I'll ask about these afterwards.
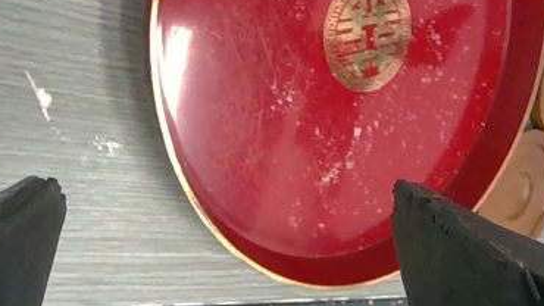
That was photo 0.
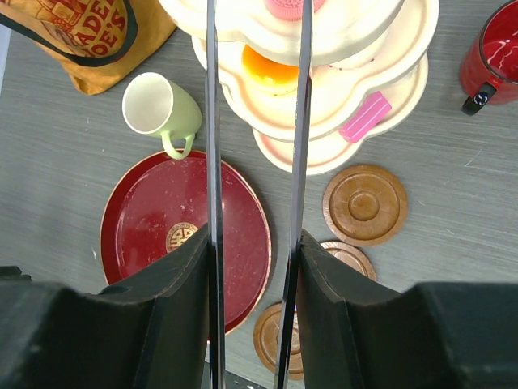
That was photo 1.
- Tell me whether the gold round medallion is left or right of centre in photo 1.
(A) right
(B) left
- (B)
